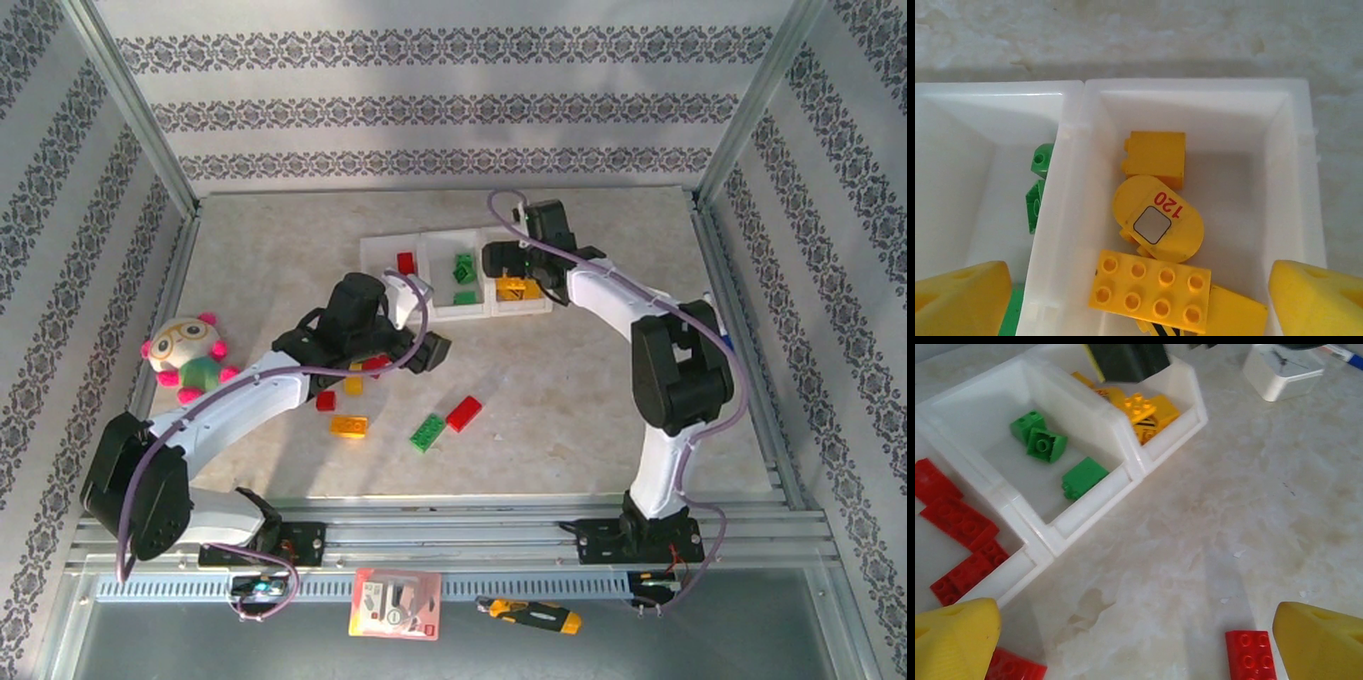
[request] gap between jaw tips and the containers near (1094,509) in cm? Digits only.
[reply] 17.5
